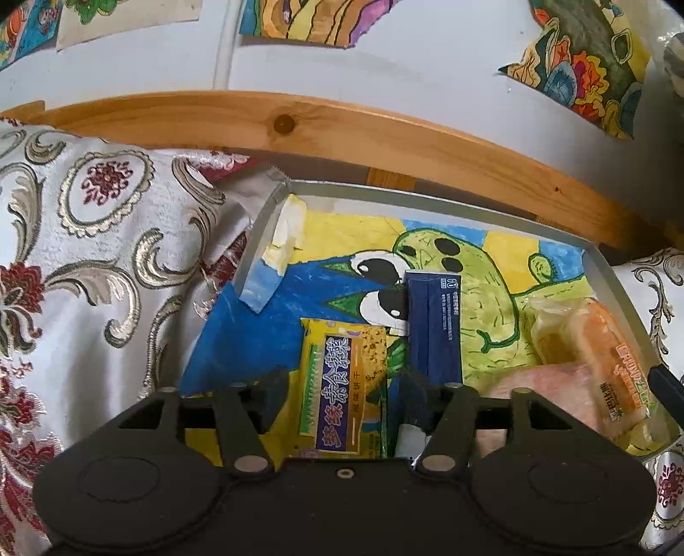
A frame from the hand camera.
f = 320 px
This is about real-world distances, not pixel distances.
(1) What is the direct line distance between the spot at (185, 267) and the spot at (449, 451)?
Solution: 7 in
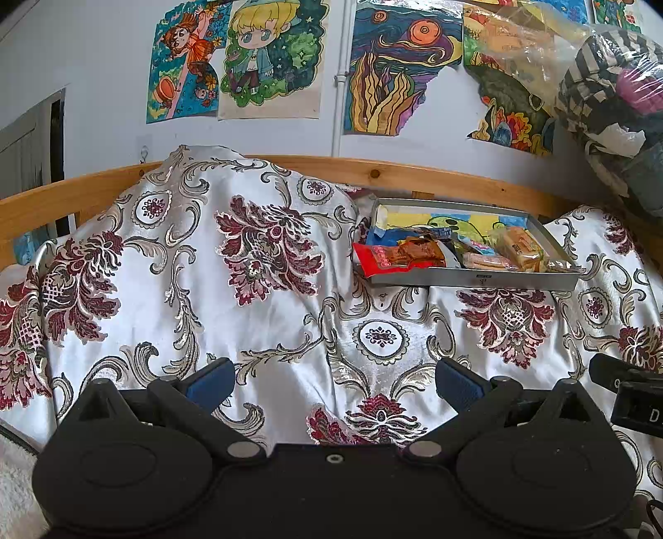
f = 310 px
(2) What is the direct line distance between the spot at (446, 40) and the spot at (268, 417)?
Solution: 31 in
